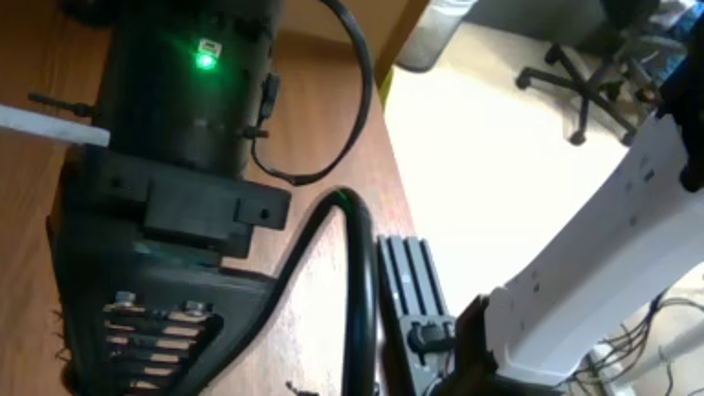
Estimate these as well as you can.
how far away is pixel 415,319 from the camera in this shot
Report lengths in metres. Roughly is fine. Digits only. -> 0.6
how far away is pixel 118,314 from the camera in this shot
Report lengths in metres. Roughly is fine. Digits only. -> 0.2
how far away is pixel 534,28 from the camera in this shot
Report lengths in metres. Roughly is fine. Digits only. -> 2.9
